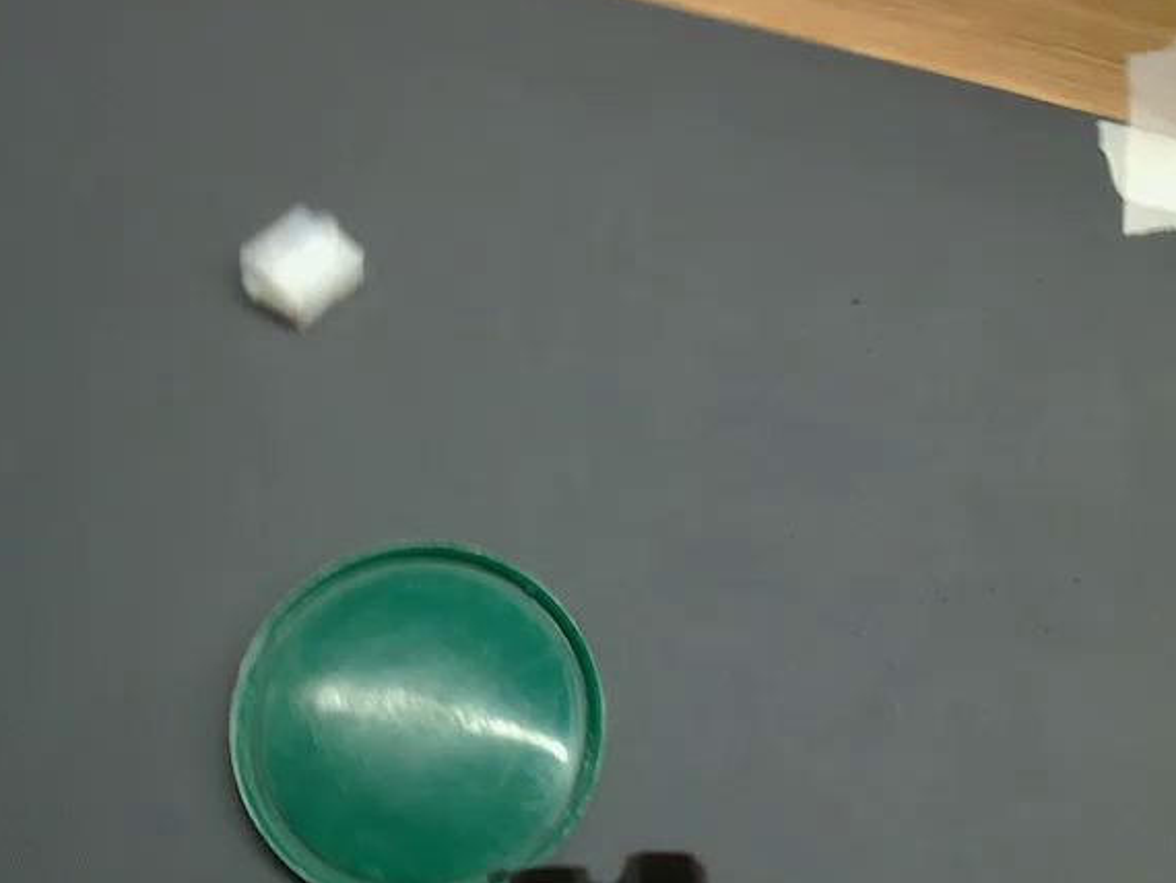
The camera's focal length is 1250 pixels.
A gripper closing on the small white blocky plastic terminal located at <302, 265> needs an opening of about 3.3 centimeters.
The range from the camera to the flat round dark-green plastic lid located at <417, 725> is 30.1 centimeters.
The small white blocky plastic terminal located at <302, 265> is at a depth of 34.7 centimeters.
